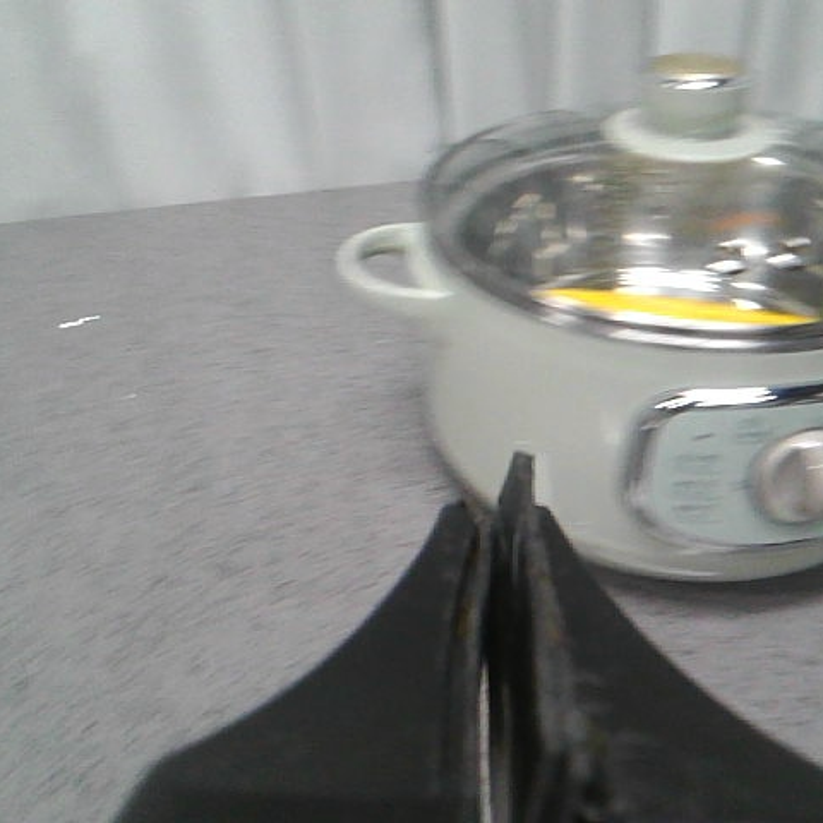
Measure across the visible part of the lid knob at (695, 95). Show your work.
True size ~ 4.0 cm
Opposite edges: (645, 89), (745, 102)
Size in pixels = sqrt((745 - 645)**2 + (102 - 89)**2) = 101 px
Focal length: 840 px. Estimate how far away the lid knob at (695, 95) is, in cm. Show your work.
Distance from the camera = focal length * true size / size in pixels = 840 * 4.0 / 101 = 33.3 cm
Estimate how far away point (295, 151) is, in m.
0.711
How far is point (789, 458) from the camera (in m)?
0.293
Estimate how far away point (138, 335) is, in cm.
54.2
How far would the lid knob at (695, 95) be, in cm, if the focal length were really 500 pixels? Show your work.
Distance from the camera = focal length * true size / size in pixels = 500 * 4.0 / 101 = 19.8 cm
